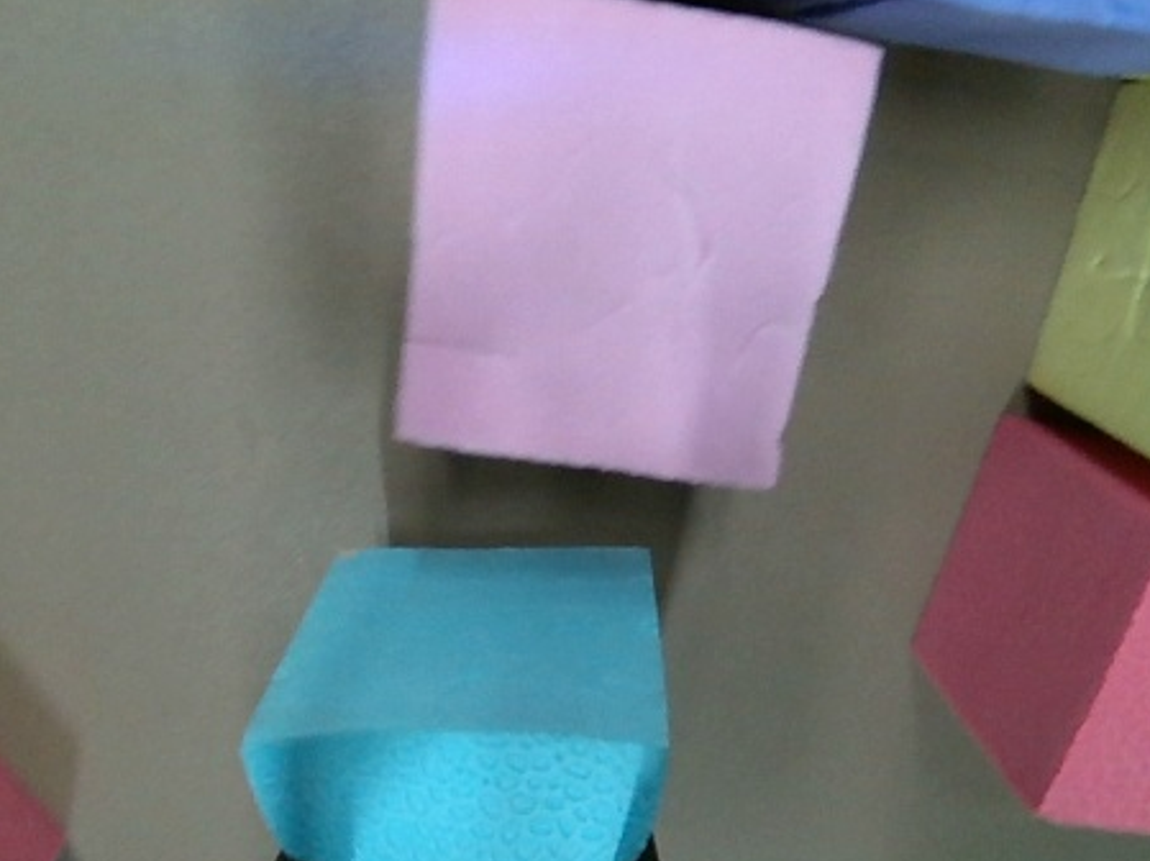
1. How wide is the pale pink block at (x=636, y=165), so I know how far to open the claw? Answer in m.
0.057m.
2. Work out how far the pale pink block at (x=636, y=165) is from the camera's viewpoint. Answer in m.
0.129m.
